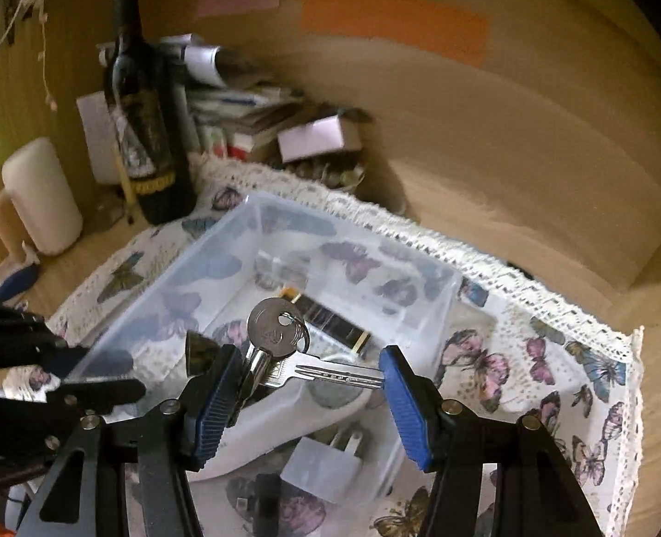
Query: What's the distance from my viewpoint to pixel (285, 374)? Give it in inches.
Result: About 4.3 inches from the camera.
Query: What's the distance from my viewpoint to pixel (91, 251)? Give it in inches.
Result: About 10.2 inches from the camera.
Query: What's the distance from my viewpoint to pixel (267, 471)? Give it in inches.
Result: About 5.5 inches from the camera.
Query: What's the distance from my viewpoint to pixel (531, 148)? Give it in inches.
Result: About 9.1 inches from the camera.
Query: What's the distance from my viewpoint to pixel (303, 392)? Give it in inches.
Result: About 5.8 inches from the camera.
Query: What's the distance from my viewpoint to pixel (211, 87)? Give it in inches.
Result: About 9.8 inches from the camera.
